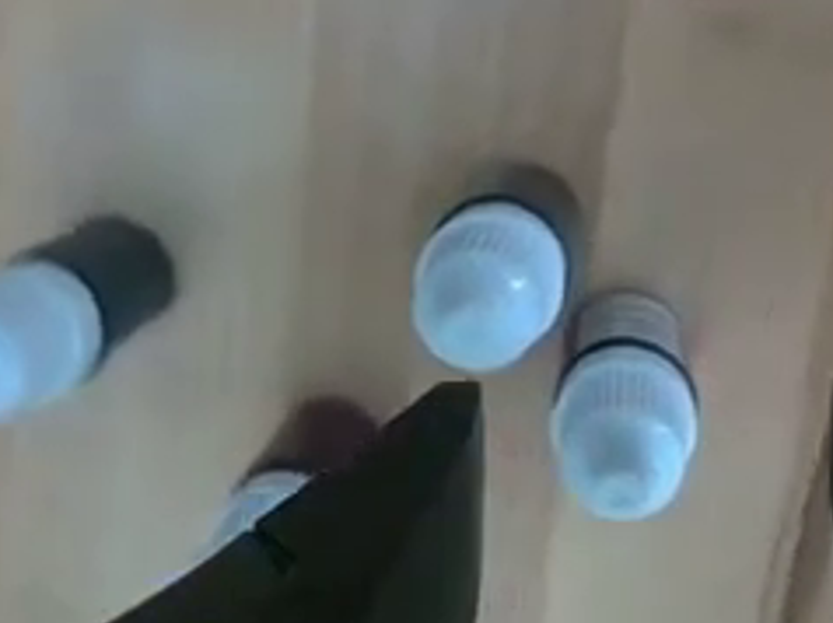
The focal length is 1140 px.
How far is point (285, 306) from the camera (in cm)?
17.1
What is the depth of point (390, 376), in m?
0.173
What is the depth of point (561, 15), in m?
0.159
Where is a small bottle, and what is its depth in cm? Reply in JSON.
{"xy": [54, 309], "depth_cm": 14.1}
